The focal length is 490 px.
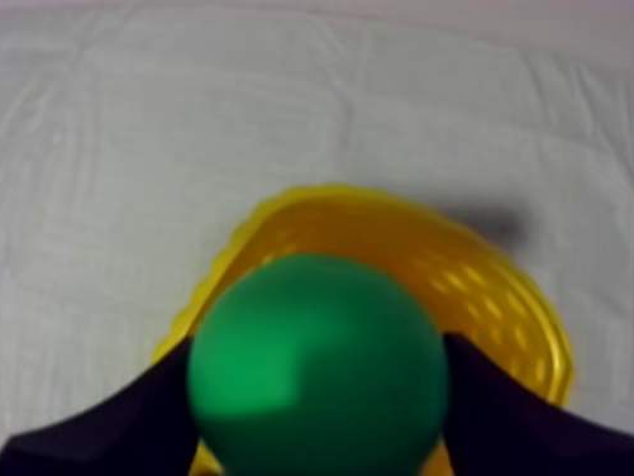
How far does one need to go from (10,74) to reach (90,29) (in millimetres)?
79

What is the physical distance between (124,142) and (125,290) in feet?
0.338

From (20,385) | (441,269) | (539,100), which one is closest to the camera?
(441,269)

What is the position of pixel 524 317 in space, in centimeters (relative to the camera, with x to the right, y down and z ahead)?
(9.5, 3.6, 20.9)

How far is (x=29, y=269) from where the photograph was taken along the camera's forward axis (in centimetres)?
30.6

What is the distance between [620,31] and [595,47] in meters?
0.026

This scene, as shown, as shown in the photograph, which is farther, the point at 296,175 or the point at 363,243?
the point at 296,175

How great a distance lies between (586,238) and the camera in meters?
0.306

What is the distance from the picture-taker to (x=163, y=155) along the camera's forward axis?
32.0 centimetres

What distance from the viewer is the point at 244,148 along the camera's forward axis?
12.61 inches

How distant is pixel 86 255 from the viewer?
1.010 ft

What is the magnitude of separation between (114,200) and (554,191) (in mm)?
303

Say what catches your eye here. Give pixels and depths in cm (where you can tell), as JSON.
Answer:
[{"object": "yellow basket", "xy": [497, 284], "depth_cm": 20.9}, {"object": "pear", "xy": [318, 367]}]

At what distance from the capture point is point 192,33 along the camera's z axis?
337 millimetres

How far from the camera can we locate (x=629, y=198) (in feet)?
1.019

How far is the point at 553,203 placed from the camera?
12.24 inches

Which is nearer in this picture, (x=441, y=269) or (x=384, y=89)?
(x=441, y=269)

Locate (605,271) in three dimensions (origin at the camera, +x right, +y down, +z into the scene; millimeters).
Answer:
(201, 24, 301)
